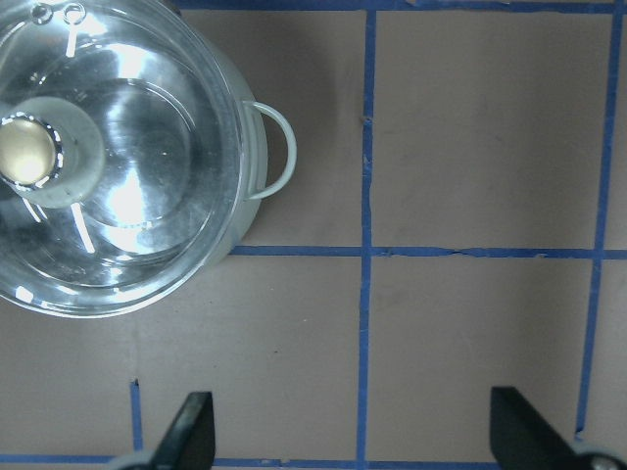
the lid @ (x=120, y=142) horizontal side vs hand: Left.
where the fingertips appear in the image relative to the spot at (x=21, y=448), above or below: Above.
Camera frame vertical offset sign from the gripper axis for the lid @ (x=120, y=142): Up.
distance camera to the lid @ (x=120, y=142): 38.3 centimetres.
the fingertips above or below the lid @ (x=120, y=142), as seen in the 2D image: Below.
